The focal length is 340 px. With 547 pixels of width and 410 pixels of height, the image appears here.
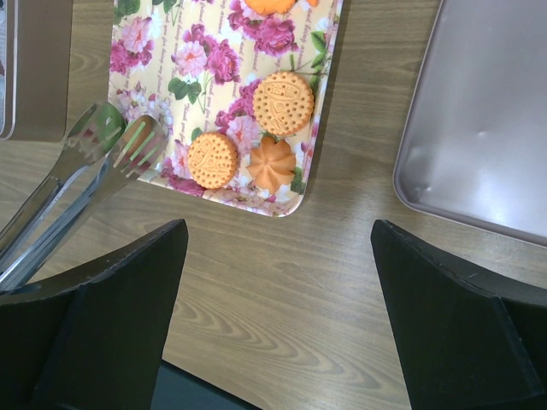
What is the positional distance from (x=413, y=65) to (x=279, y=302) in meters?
0.21

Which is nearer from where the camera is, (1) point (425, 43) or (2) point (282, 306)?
(1) point (425, 43)

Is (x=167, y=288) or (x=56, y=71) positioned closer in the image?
(x=167, y=288)

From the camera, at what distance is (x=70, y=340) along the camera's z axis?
76 mm

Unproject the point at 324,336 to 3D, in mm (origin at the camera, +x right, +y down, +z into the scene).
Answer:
(38, 105, 274)

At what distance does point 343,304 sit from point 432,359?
171 mm

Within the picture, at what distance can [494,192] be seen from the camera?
0.694 feet

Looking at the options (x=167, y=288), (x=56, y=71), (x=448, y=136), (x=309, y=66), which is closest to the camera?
(x=167, y=288)

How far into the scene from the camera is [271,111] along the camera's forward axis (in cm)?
25.3

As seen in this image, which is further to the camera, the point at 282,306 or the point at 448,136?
the point at 282,306

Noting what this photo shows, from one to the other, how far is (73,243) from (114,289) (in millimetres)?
352

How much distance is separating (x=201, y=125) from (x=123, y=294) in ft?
0.72

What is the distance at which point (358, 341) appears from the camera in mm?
263

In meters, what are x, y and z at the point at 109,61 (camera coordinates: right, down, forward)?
(-0.169, -0.148, 0.333)

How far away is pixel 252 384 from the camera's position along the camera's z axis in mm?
308

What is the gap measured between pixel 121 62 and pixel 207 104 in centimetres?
10.5

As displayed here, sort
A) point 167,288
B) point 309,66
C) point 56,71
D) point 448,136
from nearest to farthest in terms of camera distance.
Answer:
point 167,288
point 448,136
point 309,66
point 56,71

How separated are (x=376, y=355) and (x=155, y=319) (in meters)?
0.20

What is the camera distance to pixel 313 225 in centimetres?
26.6

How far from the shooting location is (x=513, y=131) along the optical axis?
204 mm

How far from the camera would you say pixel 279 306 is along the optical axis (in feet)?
0.94

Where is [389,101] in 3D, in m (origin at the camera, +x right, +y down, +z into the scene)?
(0.078, -0.075, 0.232)

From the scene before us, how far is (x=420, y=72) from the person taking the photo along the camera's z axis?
219 millimetres
